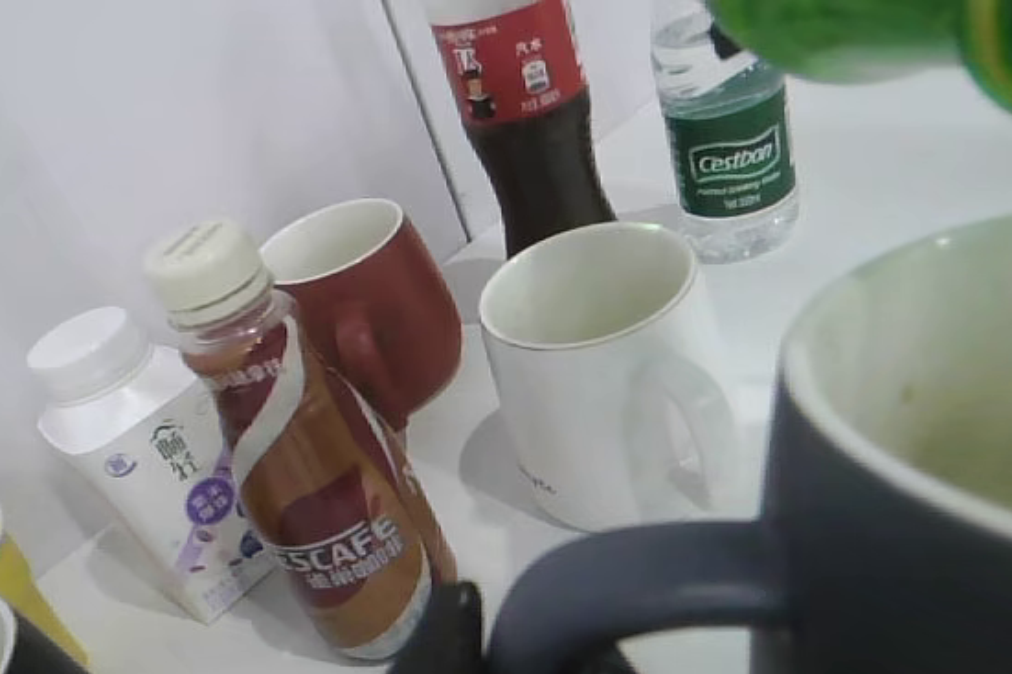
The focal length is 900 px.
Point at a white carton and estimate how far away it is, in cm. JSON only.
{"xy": [140, 458], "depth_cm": 33.2}
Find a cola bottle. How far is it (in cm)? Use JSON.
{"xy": [526, 111], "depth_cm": 40.4}
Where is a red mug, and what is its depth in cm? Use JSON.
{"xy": [370, 302], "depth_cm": 40.6}
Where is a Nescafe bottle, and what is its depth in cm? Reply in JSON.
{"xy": [311, 478], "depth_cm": 28.2}
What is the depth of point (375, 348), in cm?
40.0
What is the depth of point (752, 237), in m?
0.462
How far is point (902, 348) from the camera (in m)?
0.115
